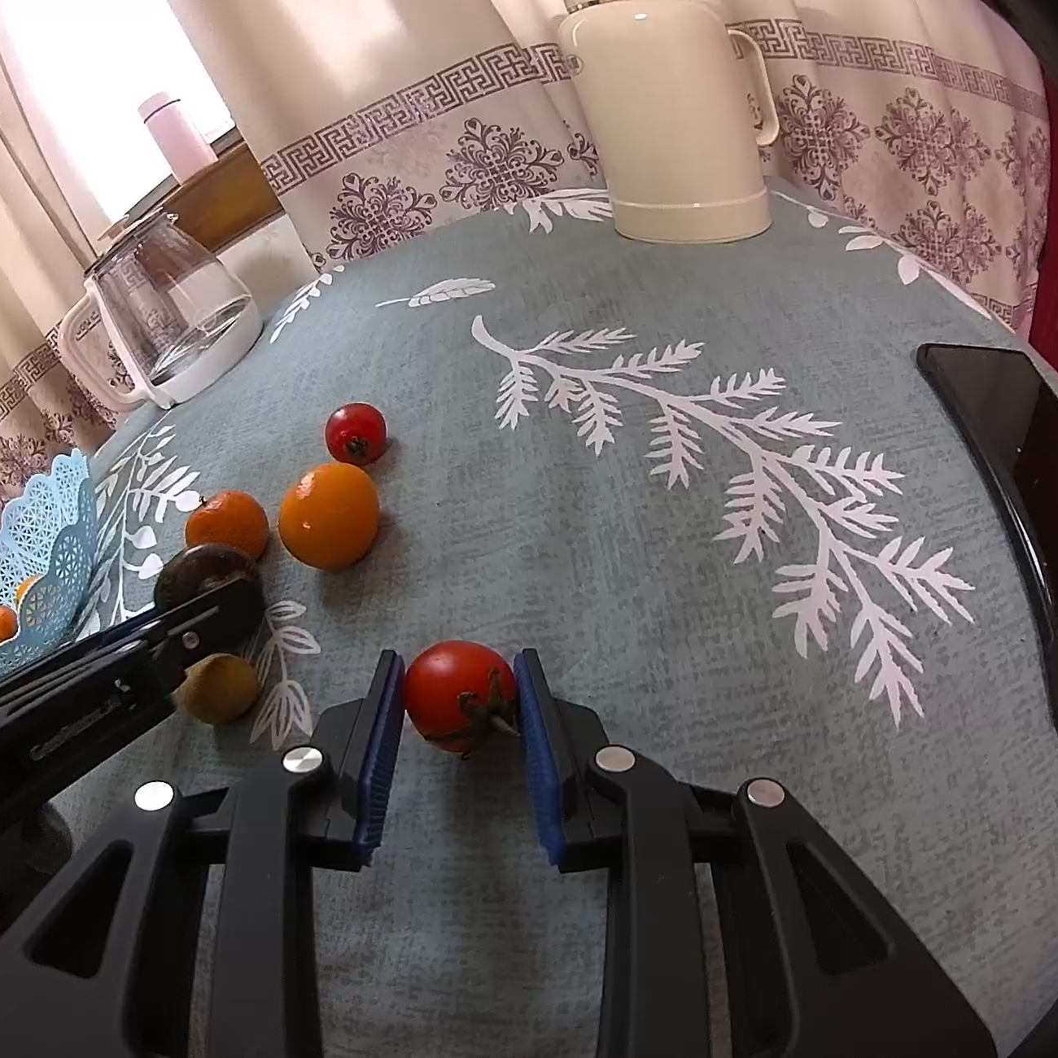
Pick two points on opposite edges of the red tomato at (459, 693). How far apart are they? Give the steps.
Real size ≈ 2.5 cm
Opposite edges: (440, 643), (478, 741)
Size in pixels = √((478 − 440)² + (741 − 643)²) = 105 px
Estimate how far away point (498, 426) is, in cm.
20.5
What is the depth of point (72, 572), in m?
0.239
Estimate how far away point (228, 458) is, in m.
0.293
